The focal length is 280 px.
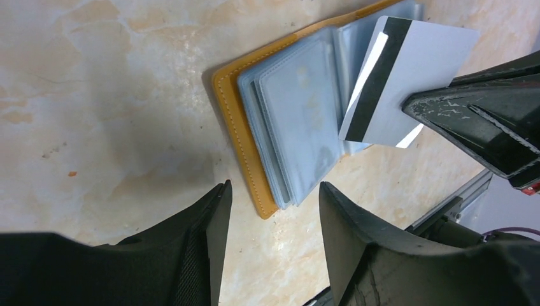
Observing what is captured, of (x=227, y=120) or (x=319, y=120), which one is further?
(x=319, y=120)

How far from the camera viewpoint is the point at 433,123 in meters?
0.176

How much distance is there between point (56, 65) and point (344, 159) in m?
0.193

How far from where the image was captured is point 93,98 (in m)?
0.105

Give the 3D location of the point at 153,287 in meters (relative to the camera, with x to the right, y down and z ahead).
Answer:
(-0.025, 0.028, 0.056)

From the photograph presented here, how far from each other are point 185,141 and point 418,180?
32.1cm

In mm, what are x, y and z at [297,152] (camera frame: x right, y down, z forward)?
(14, 0, 168)

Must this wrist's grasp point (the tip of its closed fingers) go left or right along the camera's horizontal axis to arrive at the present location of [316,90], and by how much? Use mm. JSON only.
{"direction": "right", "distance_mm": 25}

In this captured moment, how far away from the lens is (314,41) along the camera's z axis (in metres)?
0.154

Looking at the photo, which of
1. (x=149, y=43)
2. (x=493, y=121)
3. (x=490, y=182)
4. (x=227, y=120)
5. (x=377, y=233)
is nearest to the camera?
(x=377, y=233)

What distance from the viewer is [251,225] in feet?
0.606

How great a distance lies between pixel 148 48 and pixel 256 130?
0.062m

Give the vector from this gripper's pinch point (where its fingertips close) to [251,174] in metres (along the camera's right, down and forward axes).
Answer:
(-0.013, -0.007, 0.013)

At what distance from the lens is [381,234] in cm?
7.9

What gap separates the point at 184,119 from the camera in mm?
131

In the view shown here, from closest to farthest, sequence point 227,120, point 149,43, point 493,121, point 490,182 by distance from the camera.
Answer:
point 149,43 < point 227,120 < point 493,121 < point 490,182

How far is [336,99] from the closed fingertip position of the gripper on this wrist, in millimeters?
74

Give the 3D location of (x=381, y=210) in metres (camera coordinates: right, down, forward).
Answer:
(0.121, 0.065, 0.311)

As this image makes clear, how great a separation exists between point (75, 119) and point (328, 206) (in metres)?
0.106

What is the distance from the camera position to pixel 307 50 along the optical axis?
15.1 cm

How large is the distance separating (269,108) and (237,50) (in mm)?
33

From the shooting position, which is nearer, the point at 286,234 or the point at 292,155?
the point at 292,155

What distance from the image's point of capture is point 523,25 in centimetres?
41.0

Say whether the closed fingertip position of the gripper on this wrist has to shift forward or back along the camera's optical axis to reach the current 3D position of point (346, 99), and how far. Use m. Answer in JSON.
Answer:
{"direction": "forward", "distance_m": 0.032}

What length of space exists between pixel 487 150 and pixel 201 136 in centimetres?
18.2

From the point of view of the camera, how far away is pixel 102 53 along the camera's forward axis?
0.334 feet
